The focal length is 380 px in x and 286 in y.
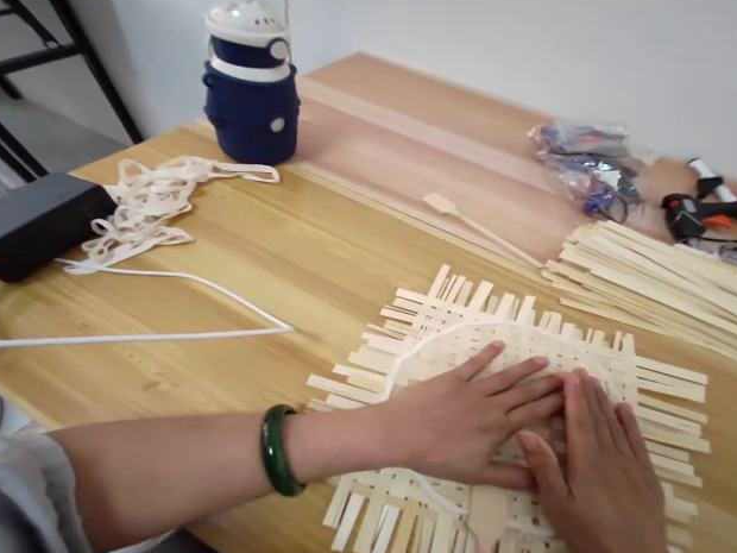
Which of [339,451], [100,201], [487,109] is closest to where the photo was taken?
[339,451]

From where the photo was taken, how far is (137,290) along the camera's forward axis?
0.34 meters

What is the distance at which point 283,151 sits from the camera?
460mm

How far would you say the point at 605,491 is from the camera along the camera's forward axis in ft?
0.78

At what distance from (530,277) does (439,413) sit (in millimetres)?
226

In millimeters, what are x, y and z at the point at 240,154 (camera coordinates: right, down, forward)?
(-149, -188, 446)

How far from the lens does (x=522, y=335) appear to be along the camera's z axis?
35.0cm

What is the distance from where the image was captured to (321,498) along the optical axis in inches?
9.81

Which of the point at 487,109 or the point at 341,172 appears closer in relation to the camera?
the point at 341,172

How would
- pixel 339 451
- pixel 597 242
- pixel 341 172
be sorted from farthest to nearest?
pixel 341 172 → pixel 597 242 → pixel 339 451

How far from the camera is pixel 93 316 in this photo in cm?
32.3

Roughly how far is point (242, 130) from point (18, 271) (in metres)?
0.28

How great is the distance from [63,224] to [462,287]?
385 millimetres

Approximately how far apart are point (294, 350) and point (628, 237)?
39.2 cm

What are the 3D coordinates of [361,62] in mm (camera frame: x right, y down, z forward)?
(-13, -475, 655)

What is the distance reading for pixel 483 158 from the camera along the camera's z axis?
547mm

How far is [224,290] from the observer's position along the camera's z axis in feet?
1.14

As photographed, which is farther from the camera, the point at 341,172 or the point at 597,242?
the point at 341,172

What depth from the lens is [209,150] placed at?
1.581ft

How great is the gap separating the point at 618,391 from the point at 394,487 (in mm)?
224

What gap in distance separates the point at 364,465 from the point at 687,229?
20.09 inches

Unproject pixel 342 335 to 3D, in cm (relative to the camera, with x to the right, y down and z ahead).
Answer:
(-2.3, 7.1, 33.2)
